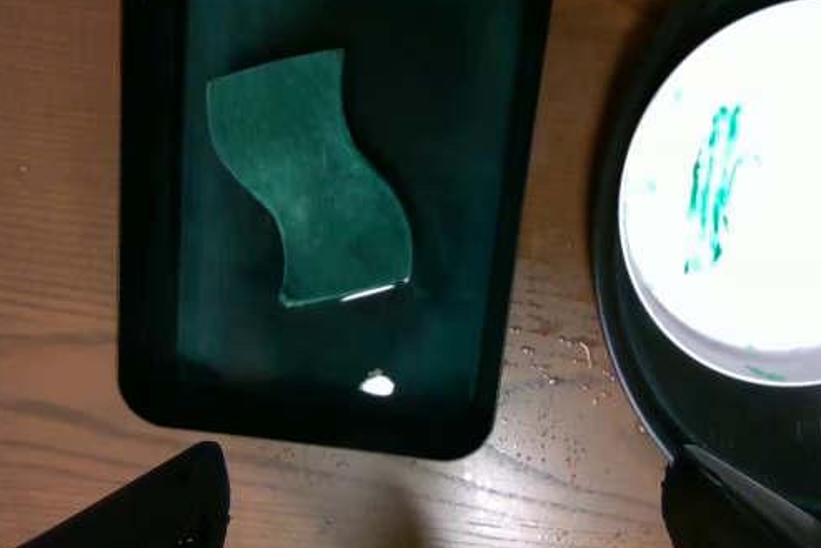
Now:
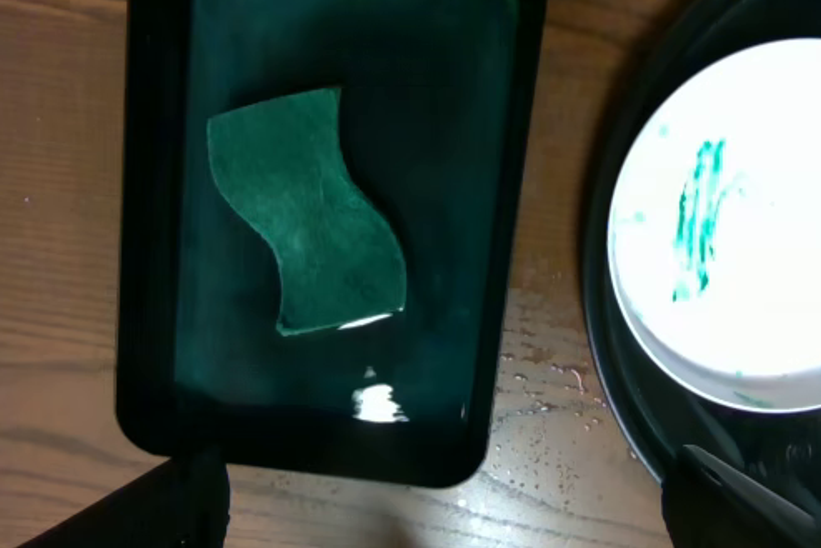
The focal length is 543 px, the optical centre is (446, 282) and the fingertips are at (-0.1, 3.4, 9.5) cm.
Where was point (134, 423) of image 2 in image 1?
[137, 397]
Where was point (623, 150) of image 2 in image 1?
[636, 116]
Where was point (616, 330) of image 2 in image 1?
[627, 304]
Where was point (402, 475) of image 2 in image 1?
[407, 449]
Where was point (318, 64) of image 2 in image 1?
[320, 25]
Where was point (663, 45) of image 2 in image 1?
[679, 5]
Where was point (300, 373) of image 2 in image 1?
[304, 346]
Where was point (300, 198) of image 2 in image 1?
[303, 165]
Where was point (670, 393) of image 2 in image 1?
[681, 368]
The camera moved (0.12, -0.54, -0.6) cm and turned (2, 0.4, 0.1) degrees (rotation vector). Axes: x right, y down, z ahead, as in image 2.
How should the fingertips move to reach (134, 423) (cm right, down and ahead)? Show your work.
Match in image 1: (137, 397)
Lens distortion: small
Without the rotation = (137, 397) rotated by (-2, -0.4, -0.1) degrees = (130, 418)
Disparity in y = 418 - 423 = -5 px, too small to triangulate
Depth ≈ 28.5 cm
Right of the camera ≈ -16.6 cm
Down from the camera ≈ 7.5 cm
Offset = (right, down, depth) - fingertips = (-16.6, 7.5, 28.5) - (-0.1, 3.4, 9.5) = (-16.5, 4.1, 19.0) cm
Between the fingers? no
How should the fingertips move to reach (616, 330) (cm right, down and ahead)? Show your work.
Match in image 1: (627, 304)
Lens distortion: small
Without the rotation = (627, 304) rotated by (-2, -0.4, -0.1) degrees = (623, 323)
Disparity in x = 623 - 616 = 7 px, too small to triangulate
Depth ≈ 28.9 cm
Right of the camera = (x - centre x) × depth / focal length = (616 - 446) × 28.9 / 543 = 9.0 cm
Down from the camera = (y - centre y) × depth / focal length = (330 - 282) × 28.9 / 543 = 2.6 cm
Offset = (right, down, depth) - fingertips = (9.0, 2.6, 28.9) - (-0.1, 3.4, 9.5) = (9.1, -0.8, 19.4) cm
Between the fingers? no
